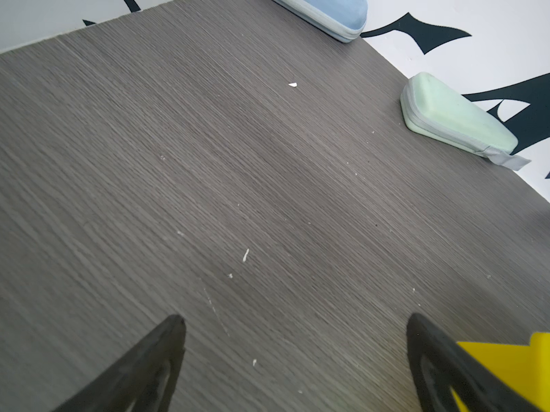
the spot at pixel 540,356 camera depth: 14.0 cm
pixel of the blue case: 333,18
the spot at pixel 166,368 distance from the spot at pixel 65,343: 9.3 cm
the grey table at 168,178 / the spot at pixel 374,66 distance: 36.4 cm
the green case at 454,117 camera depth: 29.6 cm
